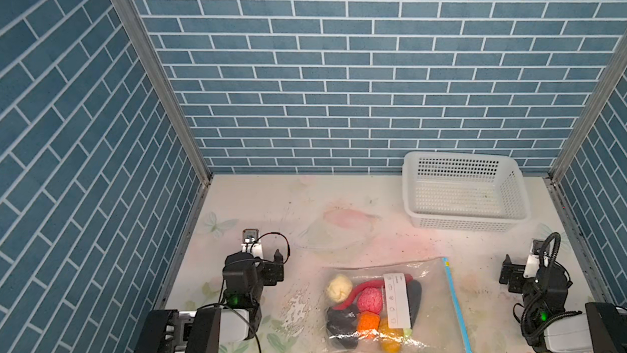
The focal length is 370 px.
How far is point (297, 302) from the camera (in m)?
0.946
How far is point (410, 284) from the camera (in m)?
0.959
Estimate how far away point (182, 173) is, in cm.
113.3
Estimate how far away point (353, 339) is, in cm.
81.5
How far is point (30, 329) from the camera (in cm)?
61.7
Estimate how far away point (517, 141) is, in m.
1.171
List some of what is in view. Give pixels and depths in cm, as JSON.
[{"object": "yellow potato toy", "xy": [390, 338], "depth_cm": 82.5}, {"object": "orange crinkled food toy", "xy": [367, 321], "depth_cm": 86.2}, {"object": "red chili pepper toy", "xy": [352, 298], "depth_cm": 89.3}, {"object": "dark purple eggplant toy", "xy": [414, 293], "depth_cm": 93.8}, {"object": "black avocado toy", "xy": [341, 326], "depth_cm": 83.0}, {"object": "white plastic mesh basket", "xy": [454, 191], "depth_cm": 118.9}]
